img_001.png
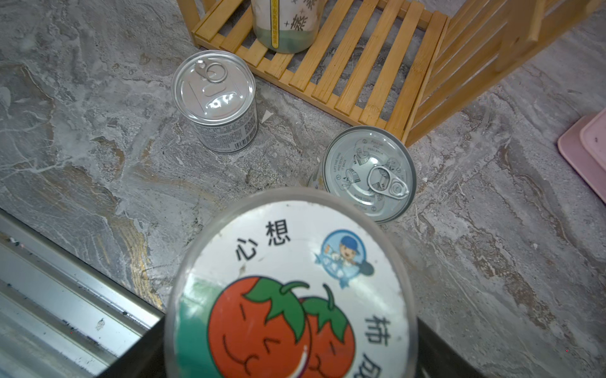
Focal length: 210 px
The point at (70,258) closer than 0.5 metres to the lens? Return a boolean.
True
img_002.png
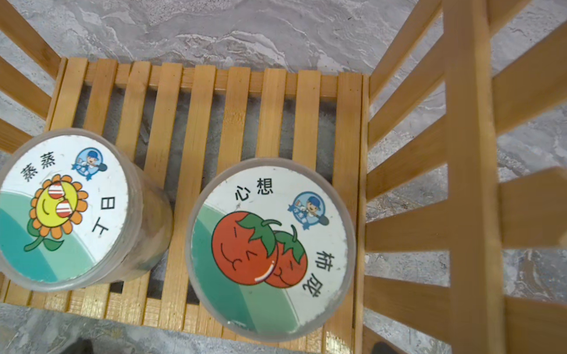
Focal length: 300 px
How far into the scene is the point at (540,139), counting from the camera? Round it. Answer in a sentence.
The estimated depth of the point at (540,139) from the camera is 0.30 metres.
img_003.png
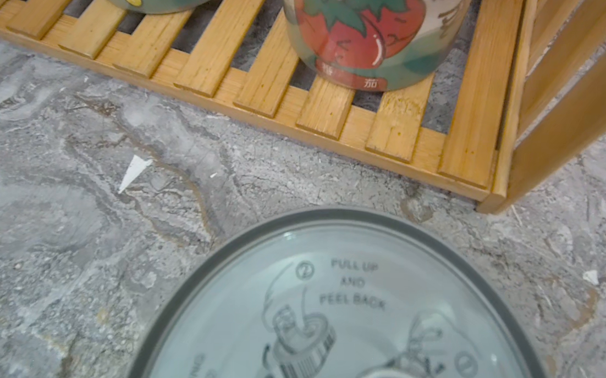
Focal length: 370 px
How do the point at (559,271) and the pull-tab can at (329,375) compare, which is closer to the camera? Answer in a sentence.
Looking at the point at (559,271) and the pull-tab can at (329,375), what sits nearer the lens is the pull-tab can at (329,375).
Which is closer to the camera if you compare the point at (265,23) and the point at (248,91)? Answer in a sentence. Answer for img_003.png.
Comparing how far the point at (265,23) and the point at (248,91) are from the camera, the nearer is the point at (248,91).
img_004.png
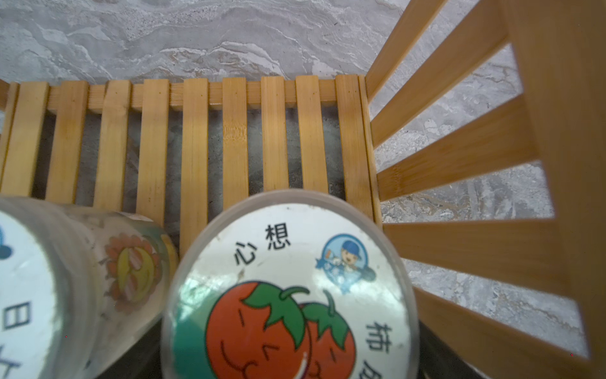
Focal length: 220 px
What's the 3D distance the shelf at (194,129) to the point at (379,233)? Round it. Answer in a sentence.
The shelf at (194,129) and the point at (379,233) sit about 0.15 metres from each other.
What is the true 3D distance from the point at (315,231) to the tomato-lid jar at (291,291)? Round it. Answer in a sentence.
Measured point to point, the point at (315,231) and the tomato-lid jar at (291,291) are 0.02 metres apart.
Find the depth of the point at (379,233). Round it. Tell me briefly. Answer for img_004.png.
The point at (379,233) sits 0.08 metres from the camera.
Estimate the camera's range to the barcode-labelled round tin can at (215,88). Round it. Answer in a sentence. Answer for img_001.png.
The estimated depth of the barcode-labelled round tin can at (215,88) from the camera is 0.20 metres.
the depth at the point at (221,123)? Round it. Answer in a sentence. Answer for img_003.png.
The point at (221,123) appears at a camera distance of 0.19 metres.
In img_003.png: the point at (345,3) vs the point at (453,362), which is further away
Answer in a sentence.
Between the point at (345,3) and the point at (453,362), the more distant from the lens is the point at (345,3).
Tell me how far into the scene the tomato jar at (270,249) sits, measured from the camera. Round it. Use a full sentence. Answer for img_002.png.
The distance between the camera and the tomato jar at (270,249) comes out to 0.14 metres.
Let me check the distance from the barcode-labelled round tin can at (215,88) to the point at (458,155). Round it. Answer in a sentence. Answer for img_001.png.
The vector from the barcode-labelled round tin can at (215,88) to the point at (458,155) has a length of 0.30 metres.
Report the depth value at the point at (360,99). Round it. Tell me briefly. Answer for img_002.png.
The point at (360,99) sits 0.26 metres from the camera.
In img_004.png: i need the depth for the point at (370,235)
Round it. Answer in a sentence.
From the lens, the point at (370,235) is about 0.08 metres away.
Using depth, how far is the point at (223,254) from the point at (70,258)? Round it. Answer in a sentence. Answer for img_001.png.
As the crow flies, the point at (223,254) to the point at (70,258) is 0.24 metres.
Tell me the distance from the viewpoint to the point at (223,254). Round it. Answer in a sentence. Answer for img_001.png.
Looking through the camera, the point at (223,254) is about 0.08 metres away.
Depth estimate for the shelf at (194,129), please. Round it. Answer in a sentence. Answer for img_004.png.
Measured from the camera, the shelf at (194,129) is 0.17 metres away.
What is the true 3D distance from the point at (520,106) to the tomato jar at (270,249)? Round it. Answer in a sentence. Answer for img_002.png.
A string stretched from the point at (520,106) to the tomato jar at (270,249) would measure 0.11 metres.
